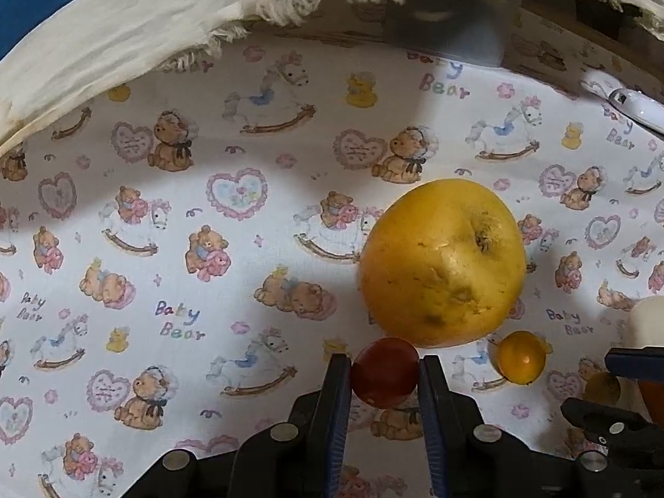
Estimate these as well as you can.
To get to the dull yellow fruit at pixel (441, 263) in this view, which way must the bear-print cloth at pixel (141, 286) slide, left or right?
Answer: right
Would a finger opening of 20 cm be too small for the dull yellow fruit at pixel (441, 263)?
Answer: nope
